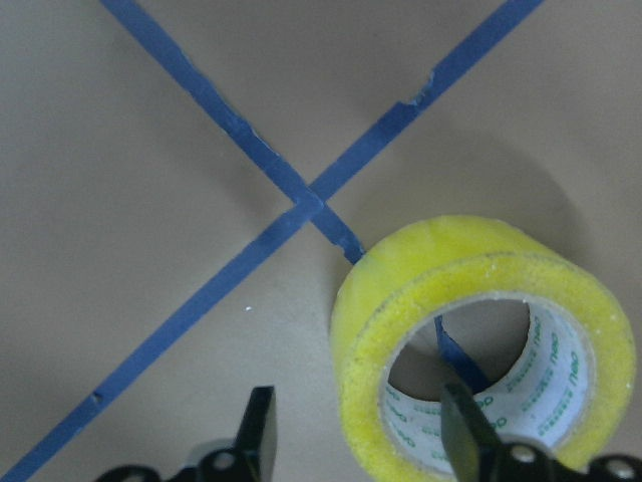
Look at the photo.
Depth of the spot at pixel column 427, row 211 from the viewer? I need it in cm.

19.9

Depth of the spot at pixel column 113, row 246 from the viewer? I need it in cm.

19.6

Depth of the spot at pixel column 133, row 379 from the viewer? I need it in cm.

21.6

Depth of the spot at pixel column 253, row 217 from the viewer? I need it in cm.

19.5

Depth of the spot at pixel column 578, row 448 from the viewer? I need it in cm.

18.2

